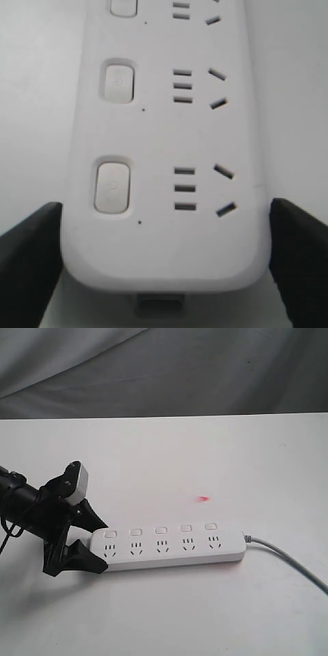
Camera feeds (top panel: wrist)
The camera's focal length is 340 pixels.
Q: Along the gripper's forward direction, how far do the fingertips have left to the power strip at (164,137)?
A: 1.2 centimetres
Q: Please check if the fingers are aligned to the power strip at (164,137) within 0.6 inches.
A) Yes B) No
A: B)
